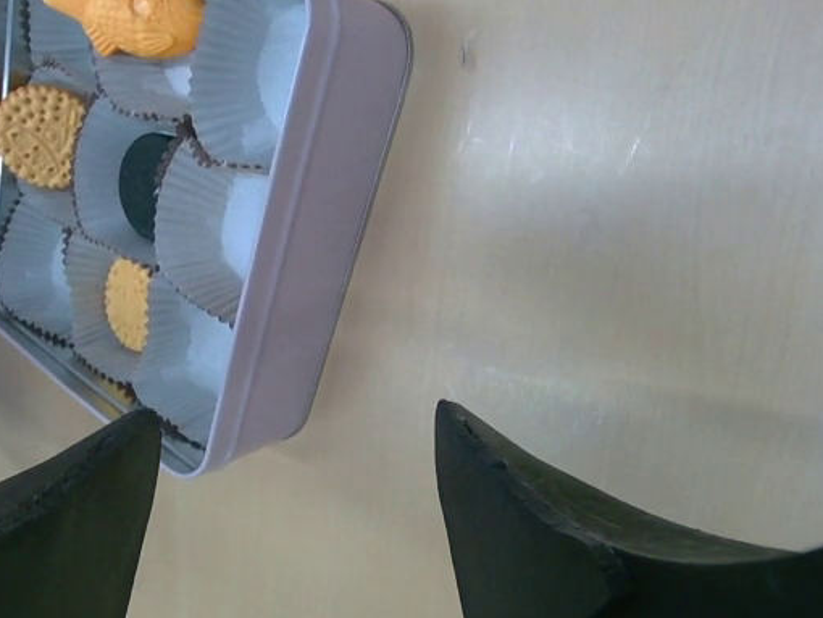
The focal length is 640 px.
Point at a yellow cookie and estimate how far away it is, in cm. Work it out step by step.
Location: (36, 123)
Edges: (25, 180), (45, 85)
Apparent size = √((45 - 25)² + (180 - 85)²) = 97 px
Real size ≈ 4.6 cm
Distance from the camera = focal length × real size / apparent size = 640 × 4.6 / 97 = 30.4 cm
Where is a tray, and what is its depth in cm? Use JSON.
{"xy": [355, 55], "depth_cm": 19.5}
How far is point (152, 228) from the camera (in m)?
0.27
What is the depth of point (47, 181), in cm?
30.7
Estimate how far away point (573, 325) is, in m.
0.20
